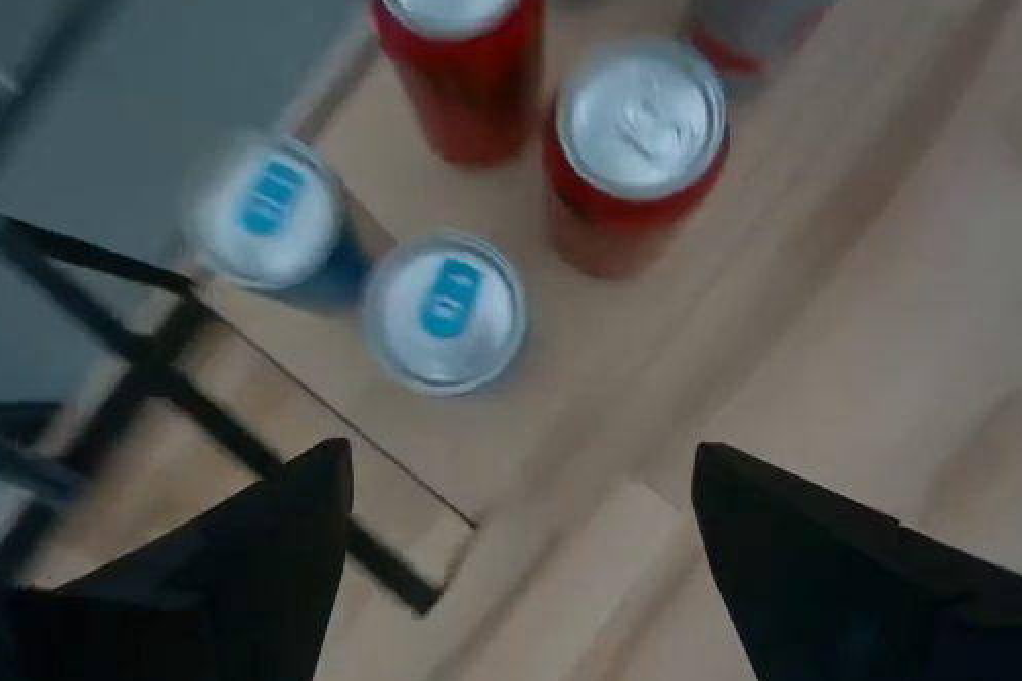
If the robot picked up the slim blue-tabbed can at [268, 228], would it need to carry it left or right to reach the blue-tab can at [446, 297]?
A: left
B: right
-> B
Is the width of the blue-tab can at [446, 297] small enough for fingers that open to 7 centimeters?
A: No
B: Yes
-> B
